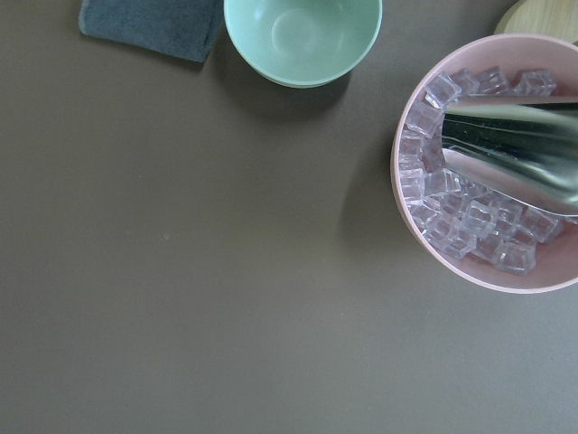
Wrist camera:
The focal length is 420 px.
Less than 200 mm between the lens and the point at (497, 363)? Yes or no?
No.

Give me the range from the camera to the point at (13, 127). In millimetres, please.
399

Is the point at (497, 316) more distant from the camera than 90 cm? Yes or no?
No.

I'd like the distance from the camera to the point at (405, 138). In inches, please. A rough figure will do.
14

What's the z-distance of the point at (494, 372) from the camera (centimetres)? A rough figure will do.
41

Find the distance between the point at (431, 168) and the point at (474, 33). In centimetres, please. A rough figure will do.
16

